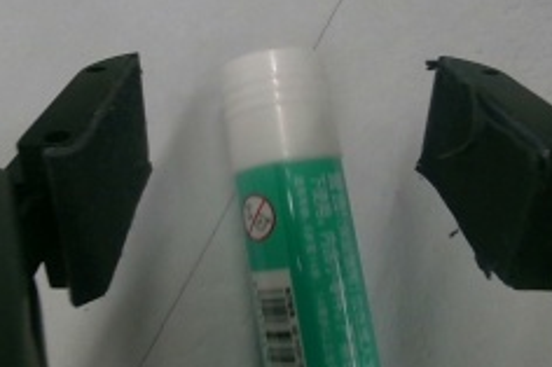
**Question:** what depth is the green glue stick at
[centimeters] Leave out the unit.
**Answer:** 10.4

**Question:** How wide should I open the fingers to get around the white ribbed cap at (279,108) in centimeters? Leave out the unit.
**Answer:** 2.4

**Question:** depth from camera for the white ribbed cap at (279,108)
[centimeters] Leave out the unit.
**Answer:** 11.0

